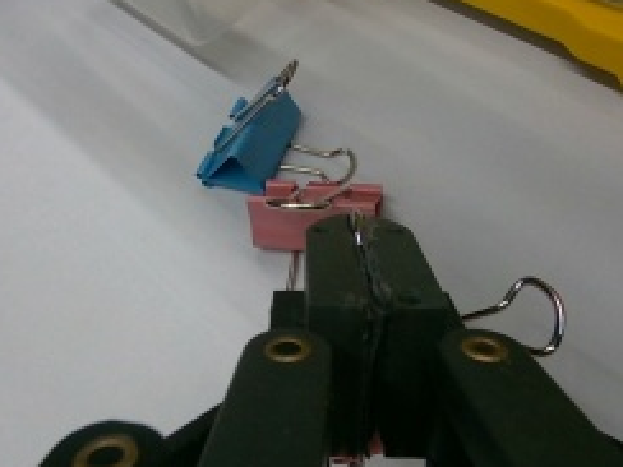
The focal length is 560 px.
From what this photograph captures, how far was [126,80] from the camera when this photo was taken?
0.25 m

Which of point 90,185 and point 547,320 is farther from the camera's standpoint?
point 90,185

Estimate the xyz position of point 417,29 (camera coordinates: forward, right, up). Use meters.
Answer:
(0.246, 0.047, 0.091)

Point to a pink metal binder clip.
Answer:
(317,210)

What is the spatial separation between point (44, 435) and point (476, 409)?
0.15m

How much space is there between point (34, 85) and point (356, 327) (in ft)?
0.81

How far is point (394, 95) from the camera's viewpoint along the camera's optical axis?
22.5cm

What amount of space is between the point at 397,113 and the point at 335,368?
0.16 m

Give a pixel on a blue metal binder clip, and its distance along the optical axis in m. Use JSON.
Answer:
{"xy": [248, 146], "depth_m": 0.195}

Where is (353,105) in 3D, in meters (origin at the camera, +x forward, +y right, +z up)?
(0.225, 0.017, 0.052)

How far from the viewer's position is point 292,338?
0.07 metres

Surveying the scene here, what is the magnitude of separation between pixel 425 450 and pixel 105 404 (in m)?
0.12

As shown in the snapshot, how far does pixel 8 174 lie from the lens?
9.04 inches

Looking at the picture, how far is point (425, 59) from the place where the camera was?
23.5cm

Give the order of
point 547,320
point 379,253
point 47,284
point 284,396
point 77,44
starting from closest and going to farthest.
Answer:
point 284,396, point 379,253, point 547,320, point 47,284, point 77,44

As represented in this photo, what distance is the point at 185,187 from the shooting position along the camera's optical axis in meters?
0.21

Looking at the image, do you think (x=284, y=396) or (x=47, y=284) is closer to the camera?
(x=284, y=396)

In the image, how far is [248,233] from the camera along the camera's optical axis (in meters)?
0.20

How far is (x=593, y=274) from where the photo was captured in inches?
6.70
